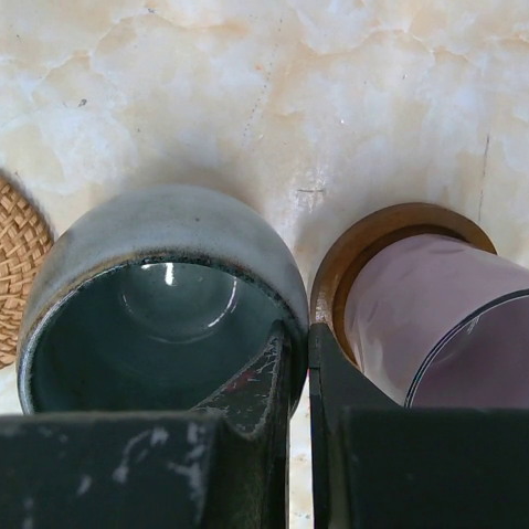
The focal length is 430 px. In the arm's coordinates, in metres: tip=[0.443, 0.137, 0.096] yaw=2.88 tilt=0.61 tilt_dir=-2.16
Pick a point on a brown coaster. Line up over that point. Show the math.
Brown coaster: pixel (8, 241)
Going straight down, the gripper lands at: (273, 263)
Gap right in the image ≈ -0.116 m
Gap up in the image ≈ 0.018 m
Image right, in the arm's axes = (cos(yaw), sin(yaw)) = (cos(2.88), sin(2.88)) = (-0.966, 0.259)
Image up, in the arm's axes = (-sin(yaw), cos(yaw)) = (-0.259, -0.966)
Move = gap right × image right + gap up × image up = -0.116 × (-0.966, 0.259) + 0.018 × (-0.259, -0.966) = (0.107, -0.047) m
Goal = tip + move = (0.443, 0.137) + (0.107, -0.047) = (0.550, 0.090) m
Length of the move = √(0.107² + (-0.047)²) = 0.117 m
Lined up already (within 0.02 m)? 0.117 ≥ 0.02, so no
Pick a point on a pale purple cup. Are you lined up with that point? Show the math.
Pale purple cup: pixel (454, 327)
Going straight down, the gripper lands at: (273, 263)
Gap right in the image ≈ 0.046 m
Gap up in the image ≈ 0.004 m
Image right, in the arm's axes = (cos(yaw), sin(yaw)) = (cos(2.88), sin(2.88)) = (-0.966, 0.259)
Image up, in the arm's axes = (-sin(yaw), cos(yaw)) = (-0.259, -0.966)
Move = gap right × image right + gap up × image up = 0.046 × (-0.966, 0.259) + 0.004 × (-0.259, -0.966) = (-0.045, 0.008) m
Goal = tip + move = (0.443, 0.137) + (-0.045, 0.008) = (0.398, 0.145) m
Length of the move = √((-0.045)² + 0.008²) = 0.046 m
Lined up (within 0.02 m)? 0.046 ≥ 0.02, so no
